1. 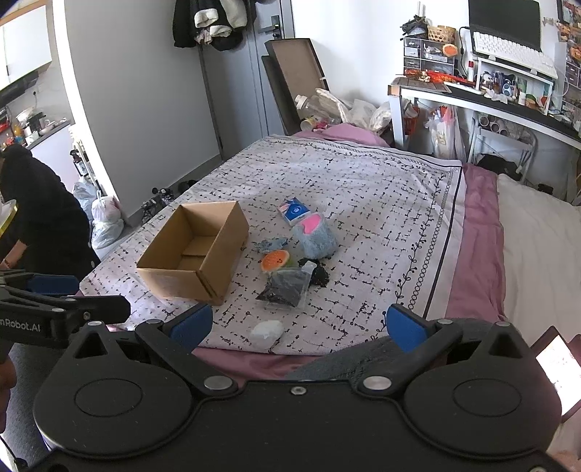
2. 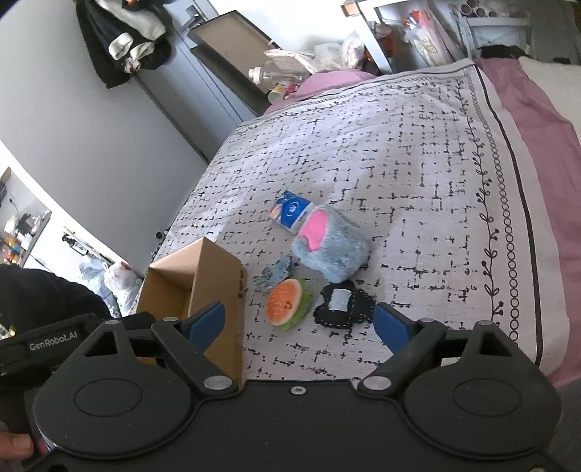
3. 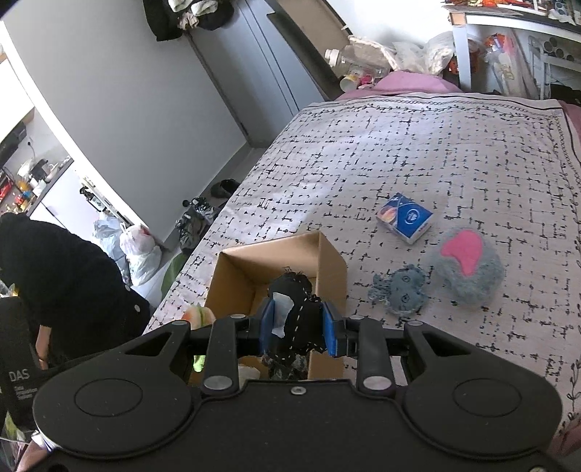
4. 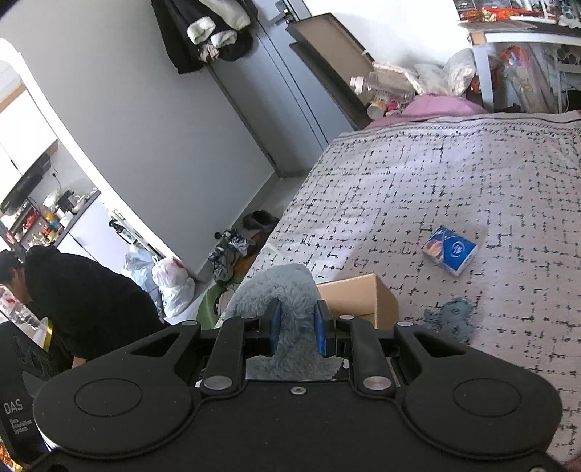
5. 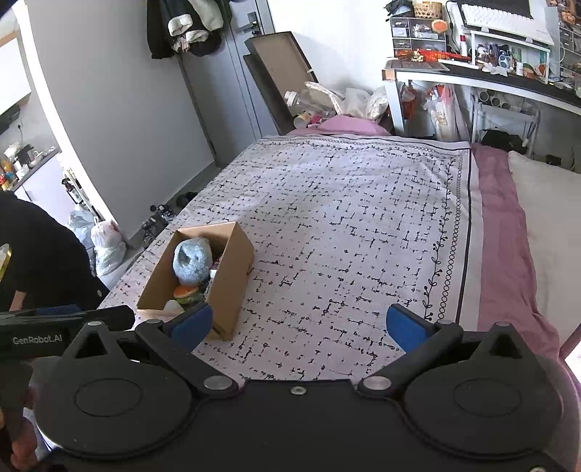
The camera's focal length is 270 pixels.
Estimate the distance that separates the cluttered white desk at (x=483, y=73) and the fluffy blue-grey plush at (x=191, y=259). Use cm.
roughly 99.2 cm

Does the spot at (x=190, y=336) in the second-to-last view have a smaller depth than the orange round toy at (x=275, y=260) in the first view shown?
yes

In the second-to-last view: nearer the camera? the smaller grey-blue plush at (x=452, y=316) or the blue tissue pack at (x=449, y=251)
the smaller grey-blue plush

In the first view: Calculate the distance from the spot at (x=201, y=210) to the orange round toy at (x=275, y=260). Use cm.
roughly 21.8 cm

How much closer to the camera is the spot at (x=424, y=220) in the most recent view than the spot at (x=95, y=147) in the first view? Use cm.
64.8 cm

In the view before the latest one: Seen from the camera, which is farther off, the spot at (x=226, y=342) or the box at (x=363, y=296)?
the box at (x=363, y=296)

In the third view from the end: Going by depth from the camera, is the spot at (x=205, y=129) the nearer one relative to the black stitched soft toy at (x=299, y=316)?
no

